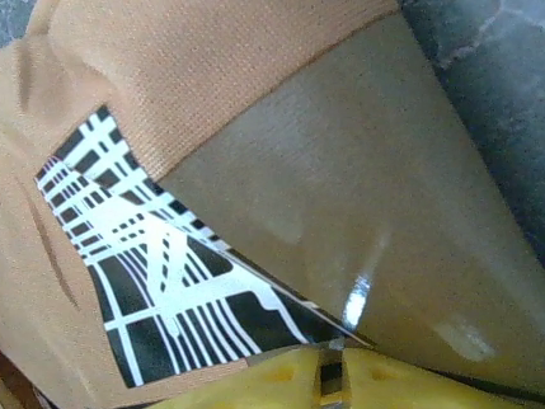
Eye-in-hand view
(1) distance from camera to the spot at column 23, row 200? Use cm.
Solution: 14.5
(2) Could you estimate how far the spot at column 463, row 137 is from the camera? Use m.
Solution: 0.059
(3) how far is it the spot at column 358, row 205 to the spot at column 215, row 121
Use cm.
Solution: 2.4
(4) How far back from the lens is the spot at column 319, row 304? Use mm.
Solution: 84
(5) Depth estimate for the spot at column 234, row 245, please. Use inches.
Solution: 3.5
